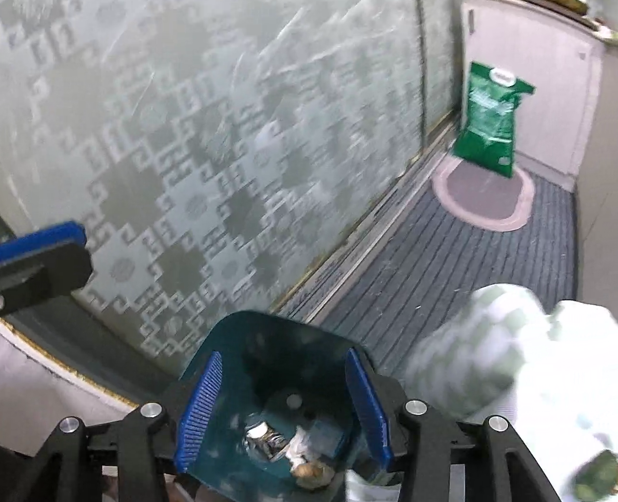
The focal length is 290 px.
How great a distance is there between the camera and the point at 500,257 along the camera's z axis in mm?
709

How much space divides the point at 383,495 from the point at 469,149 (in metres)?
1.181

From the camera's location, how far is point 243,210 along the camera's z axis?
0.375m

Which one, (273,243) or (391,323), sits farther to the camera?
(391,323)

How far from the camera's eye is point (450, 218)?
83.2 centimetres

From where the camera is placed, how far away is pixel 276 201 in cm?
42.0

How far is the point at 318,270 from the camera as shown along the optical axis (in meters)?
0.596

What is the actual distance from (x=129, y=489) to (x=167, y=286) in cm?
31.3

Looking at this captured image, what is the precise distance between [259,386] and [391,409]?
483 mm

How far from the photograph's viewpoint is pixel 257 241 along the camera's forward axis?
0.423m

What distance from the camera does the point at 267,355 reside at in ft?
1.406

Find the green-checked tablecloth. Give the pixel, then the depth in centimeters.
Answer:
(512, 336), 14.7 centimeters

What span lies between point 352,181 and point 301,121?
213mm

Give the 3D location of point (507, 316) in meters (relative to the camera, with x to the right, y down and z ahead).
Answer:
(0.146, 0.043, 0.173)

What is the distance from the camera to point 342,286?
2.256ft

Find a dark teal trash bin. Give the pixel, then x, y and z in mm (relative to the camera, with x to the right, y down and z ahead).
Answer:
[279, 336], at (-39, 115, 379)

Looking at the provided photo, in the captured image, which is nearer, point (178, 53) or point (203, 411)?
point (203, 411)

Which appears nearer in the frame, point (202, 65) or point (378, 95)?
point (202, 65)

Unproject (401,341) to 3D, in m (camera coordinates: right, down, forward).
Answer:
(0.208, 0.196, 0.602)
